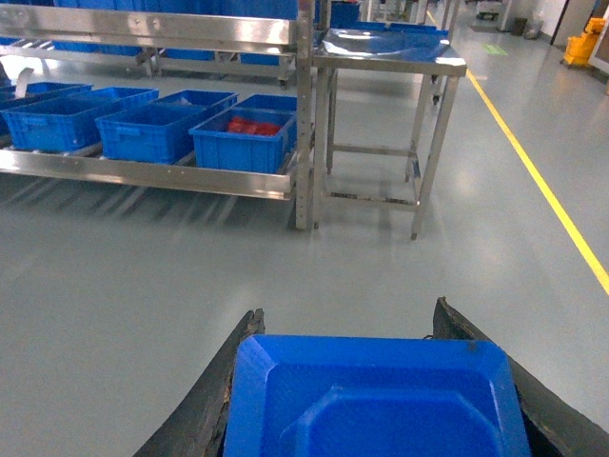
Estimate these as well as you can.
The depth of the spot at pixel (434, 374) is 0.2 ft.
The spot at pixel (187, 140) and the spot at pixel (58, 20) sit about 2.0 ft from each other.
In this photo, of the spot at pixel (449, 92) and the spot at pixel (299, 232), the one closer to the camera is the spot at pixel (449, 92).
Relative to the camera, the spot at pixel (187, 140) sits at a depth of 5.6 ft.
